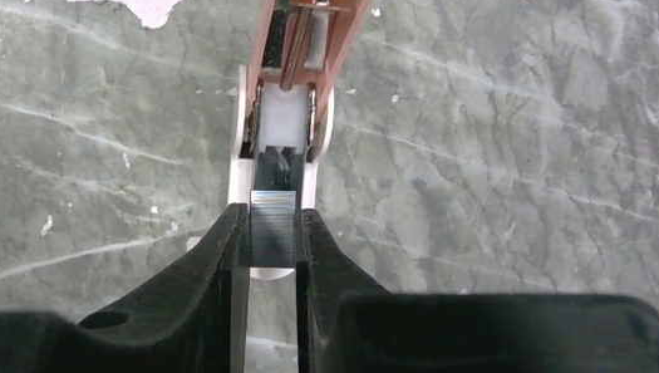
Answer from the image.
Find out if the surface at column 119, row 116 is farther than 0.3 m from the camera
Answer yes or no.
no
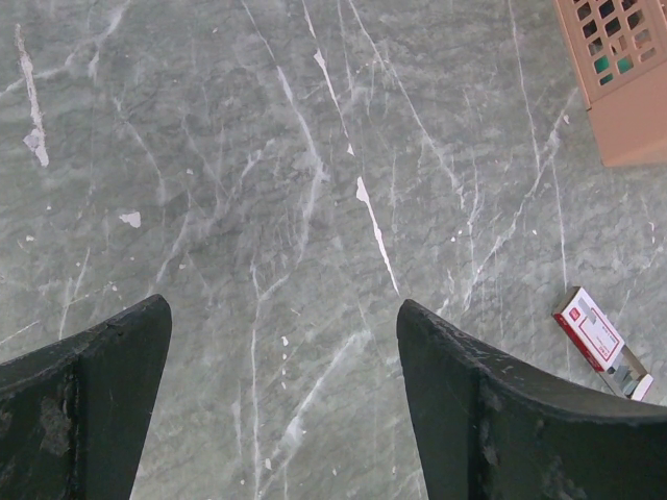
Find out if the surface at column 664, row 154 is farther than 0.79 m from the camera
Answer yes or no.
no
